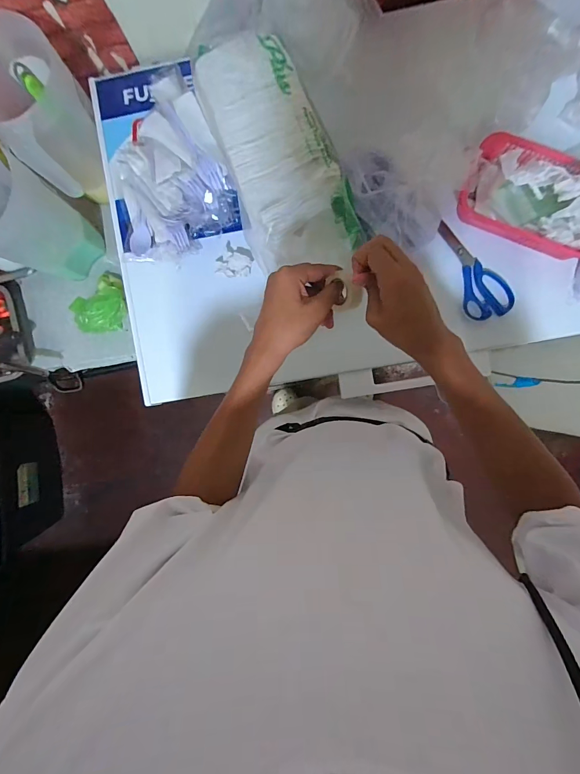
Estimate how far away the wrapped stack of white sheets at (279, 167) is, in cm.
51.3
